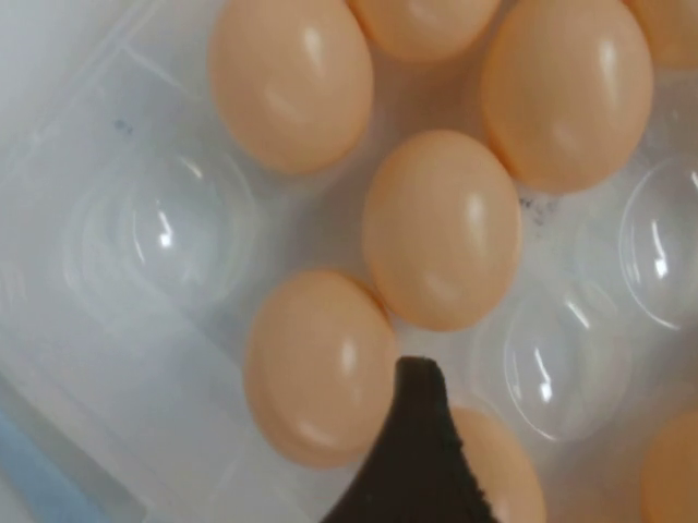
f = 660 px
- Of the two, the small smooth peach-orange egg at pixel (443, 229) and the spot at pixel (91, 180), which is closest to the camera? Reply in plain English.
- In the comparison between the small smooth peach-orange egg at pixel (443, 229) and the spot at pixel (91, 180), the closer to the camera is the small smooth peach-orange egg at pixel (443, 229).
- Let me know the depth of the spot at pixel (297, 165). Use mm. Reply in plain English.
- The spot at pixel (297, 165) has a depth from the camera of 173mm.
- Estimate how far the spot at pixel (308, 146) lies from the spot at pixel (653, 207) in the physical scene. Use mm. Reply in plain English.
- Straight-line distance, the spot at pixel (653, 207) to the spot at pixel (308, 146): 113mm.
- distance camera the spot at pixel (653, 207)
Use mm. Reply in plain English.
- As far as I can tell, the spot at pixel (653, 207) is 206mm from the camera.
